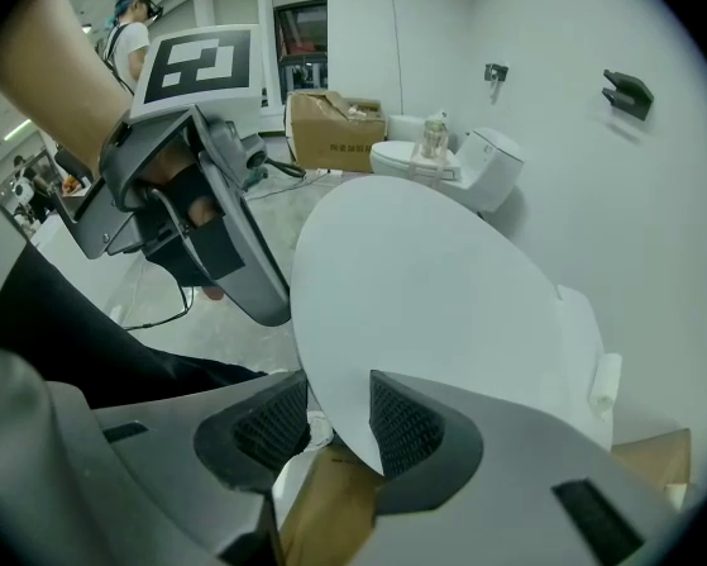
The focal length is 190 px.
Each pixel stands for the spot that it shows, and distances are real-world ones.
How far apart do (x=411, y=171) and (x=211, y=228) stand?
938 mm

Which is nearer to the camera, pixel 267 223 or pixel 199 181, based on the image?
pixel 199 181

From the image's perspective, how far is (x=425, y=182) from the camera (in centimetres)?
82.9

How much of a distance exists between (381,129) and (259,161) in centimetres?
168.4

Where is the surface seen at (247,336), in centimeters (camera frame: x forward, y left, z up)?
(69.8, 43.0, -21.9)

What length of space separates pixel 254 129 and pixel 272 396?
0.17 meters

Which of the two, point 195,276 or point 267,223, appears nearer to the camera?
point 195,276

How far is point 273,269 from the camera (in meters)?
0.11

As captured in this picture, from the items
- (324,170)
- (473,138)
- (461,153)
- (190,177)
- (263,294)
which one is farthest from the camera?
(324,170)

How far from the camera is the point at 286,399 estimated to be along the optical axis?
0.271ft

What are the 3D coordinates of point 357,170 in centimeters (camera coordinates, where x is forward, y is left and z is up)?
(157.6, -4.4, 101.5)

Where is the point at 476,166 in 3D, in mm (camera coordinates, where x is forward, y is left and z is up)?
(762, -604, 559)

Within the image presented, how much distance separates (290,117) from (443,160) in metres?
1.31

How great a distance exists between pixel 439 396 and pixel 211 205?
0.14 m

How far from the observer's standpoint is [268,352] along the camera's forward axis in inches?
26.60

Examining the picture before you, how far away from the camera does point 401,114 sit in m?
1.91

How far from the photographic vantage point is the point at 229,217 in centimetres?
7.6

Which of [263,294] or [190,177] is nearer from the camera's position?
[190,177]

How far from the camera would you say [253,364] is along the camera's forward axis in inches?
25.25

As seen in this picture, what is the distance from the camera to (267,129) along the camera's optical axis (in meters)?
2.23

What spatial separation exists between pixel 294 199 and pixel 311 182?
0.909 feet

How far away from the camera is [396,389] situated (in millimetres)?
85

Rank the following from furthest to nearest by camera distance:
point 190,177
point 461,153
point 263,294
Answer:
point 461,153 → point 263,294 → point 190,177
